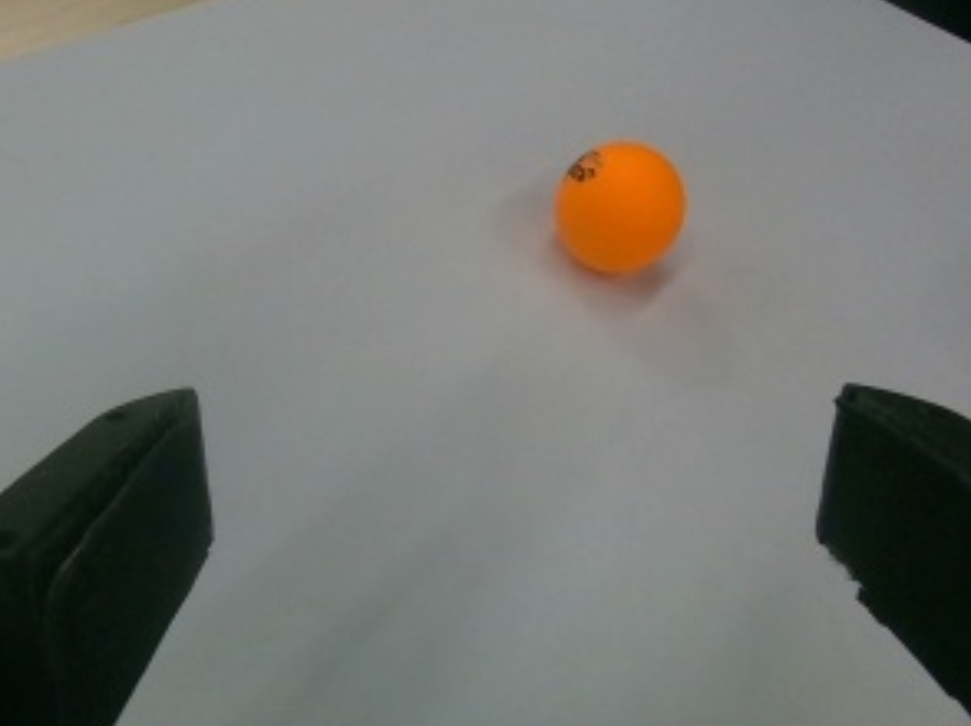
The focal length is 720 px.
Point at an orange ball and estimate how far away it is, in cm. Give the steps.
Location: (619, 202)
Endpoints: (556, 207), (685, 207)
Size in pixels = 685 - 556 = 129 px
Actual size ~ 3.8 cm
Depth = focal length * actual size / size in pixels = 720 * 3.8 / 129 = 21.2 cm
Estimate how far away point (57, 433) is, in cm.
18.0
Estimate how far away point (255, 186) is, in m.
0.239
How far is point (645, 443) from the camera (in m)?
0.201
